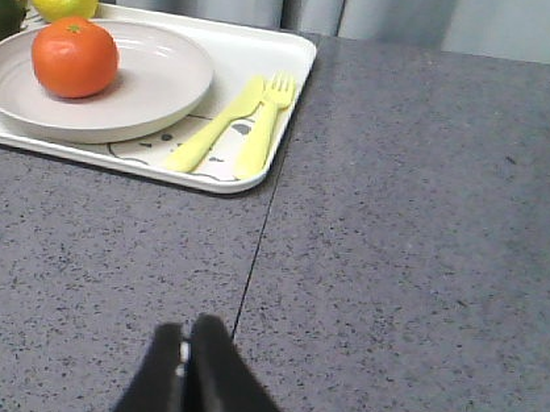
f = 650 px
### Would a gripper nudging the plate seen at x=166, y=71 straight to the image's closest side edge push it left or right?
left

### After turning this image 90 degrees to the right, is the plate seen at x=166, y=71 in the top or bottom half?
top

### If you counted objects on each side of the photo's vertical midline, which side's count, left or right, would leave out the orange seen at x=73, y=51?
right

